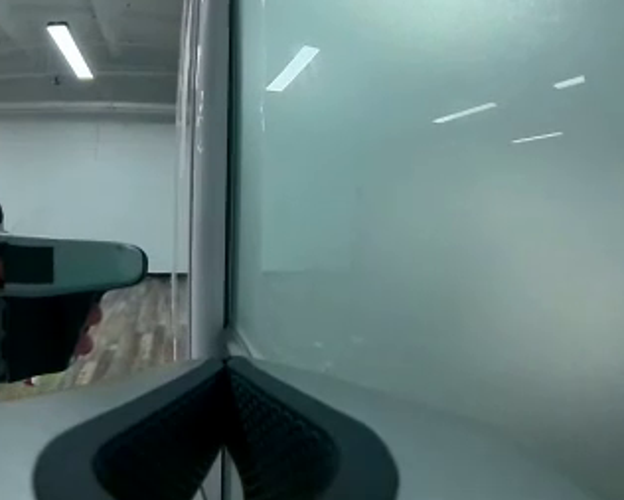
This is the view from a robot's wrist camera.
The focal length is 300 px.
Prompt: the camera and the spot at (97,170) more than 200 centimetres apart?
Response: Yes.

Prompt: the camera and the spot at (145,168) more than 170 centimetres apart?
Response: Yes.

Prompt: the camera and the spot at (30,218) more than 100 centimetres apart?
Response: Yes.

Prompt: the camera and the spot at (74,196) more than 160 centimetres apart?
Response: Yes.

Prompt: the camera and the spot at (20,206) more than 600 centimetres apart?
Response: No.

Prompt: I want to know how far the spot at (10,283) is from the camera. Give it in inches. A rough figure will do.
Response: It's 4 inches away.

